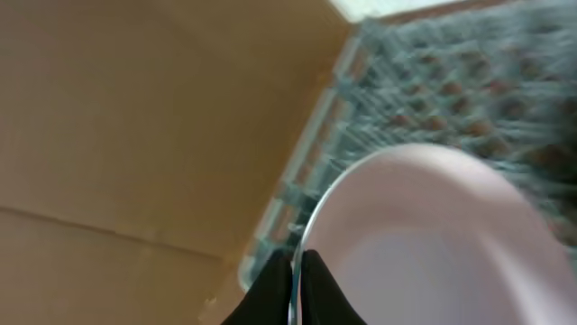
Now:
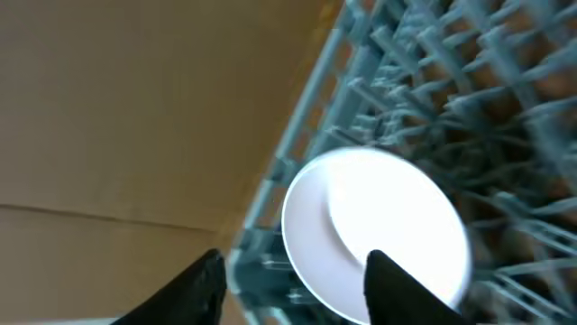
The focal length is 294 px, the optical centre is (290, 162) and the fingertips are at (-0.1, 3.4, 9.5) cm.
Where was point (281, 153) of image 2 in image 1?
[289, 179]
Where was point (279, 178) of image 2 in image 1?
[287, 198]
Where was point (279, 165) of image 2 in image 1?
[285, 188]
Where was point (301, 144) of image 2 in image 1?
[302, 174]
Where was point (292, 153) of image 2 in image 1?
[297, 179]
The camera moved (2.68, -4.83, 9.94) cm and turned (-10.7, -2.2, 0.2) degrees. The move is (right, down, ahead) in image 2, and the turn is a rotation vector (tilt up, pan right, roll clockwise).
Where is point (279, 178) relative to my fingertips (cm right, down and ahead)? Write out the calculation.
Same point in image 1: (287, 198)
Lens distortion: small
With the camera's turn undone = (287, 198) rotated by (10.7, 2.2, -0.2) degrees = (298, 143)
Disparity in y = 143 - 178 = -35 px
Pixels from centre = 143 - 162 = -19 px
Depth = (focal length * move down - pixels from centre * move ahead) / disparity = (294 * (-4.83) - (-19) * 9.94) / (-35) = (-1420.02 - (-188.86)) / (-35) = -1231.16 / (-35) = 35.2 cm
Right of the camera = (x - centre x) * depth / focal length = (279 - 290) * 35.2 / 294 = -1.3 cm
Down from the camera = (y - centre y) * depth / focal length = (178 - 162) * 35.2 / 294 = 1.9 cm
From the fingertips = (right, down, depth) - fingertips = (-1.3, 1.9, 35.2) - (-0.1, 3.4, 9.5) = (-1.2, -1.5, 25.7) cm
Between the fingers? no
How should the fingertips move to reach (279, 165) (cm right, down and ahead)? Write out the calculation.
Same point in image 1: (285, 188)
Lens distortion: small
With the camera's turn undone = (285, 188) rotated by (10.7, 2.2, -0.2) degrees = (296, 133)
Disparity in y = 133 - 165 = -32 px
Pixels from centre = 133 - 162 = -29 px
Depth = (focal length * move down - pixels from centre * move ahead) / disparity = (294 * (-4.83) - (-29) * 9.94) / (-32) = (-1420.02 - (-288.26)) / (-32) = -1131.76 / (-32) = 35.4 cm
Right of the camera = (x - centre x) * depth / focal length = (279 - 290) * 35.4 / 294 = -1.3 cm
Down from the camera = (y - centre y) * depth / focal length = (165 - 162) * 35.4 / 294 = 0.4 cm
From the fingertips = (right, down, depth) - fingertips = (-1.3, 0.4, 35.4) - (-0.1, 3.4, 9.5) = (-1.2, -3.0, 25.9) cm
Between the fingers? no
